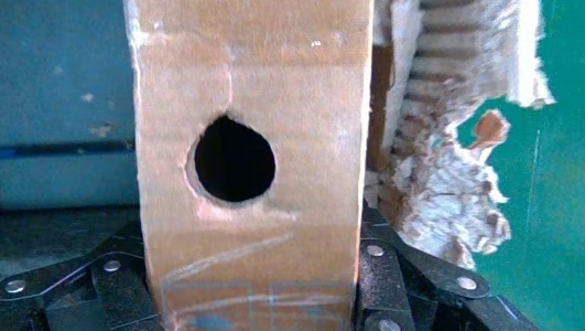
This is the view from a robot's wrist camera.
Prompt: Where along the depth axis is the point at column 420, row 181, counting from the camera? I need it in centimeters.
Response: 19

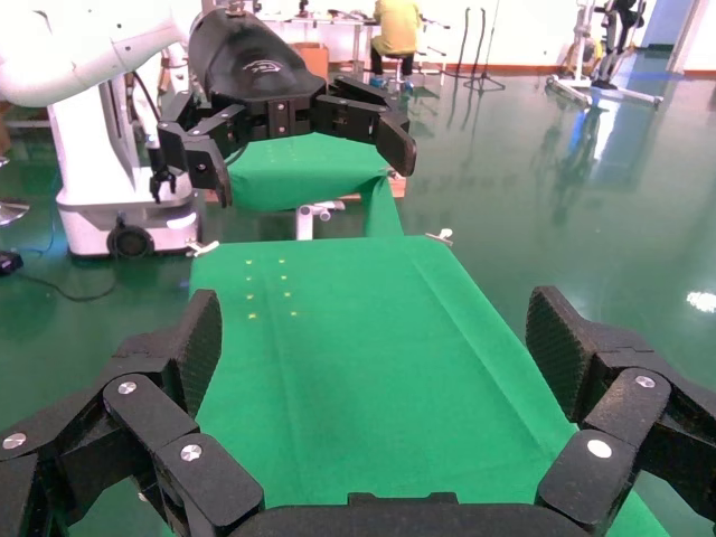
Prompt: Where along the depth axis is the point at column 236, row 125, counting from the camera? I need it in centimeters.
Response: 28

